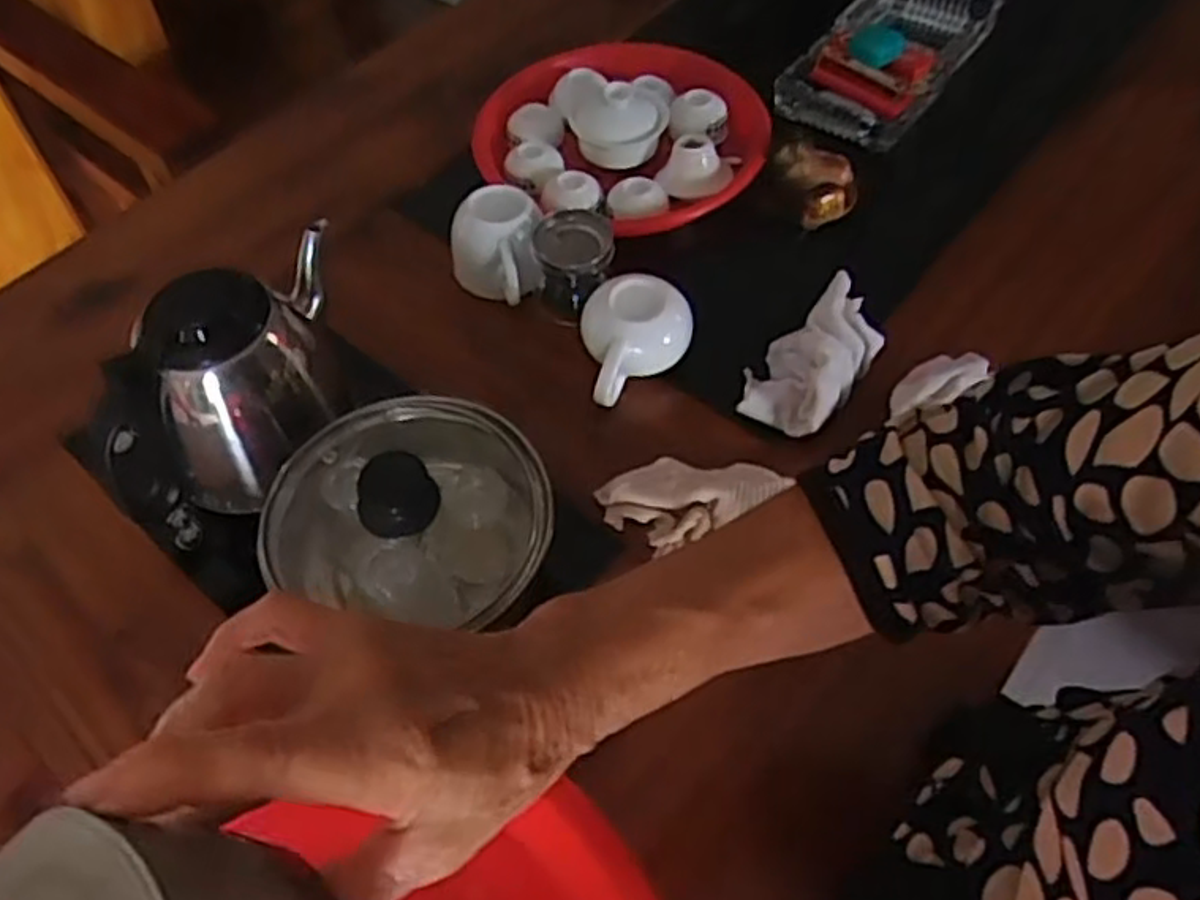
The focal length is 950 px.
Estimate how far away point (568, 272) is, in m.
0.686
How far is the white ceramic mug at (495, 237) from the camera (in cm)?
73.1
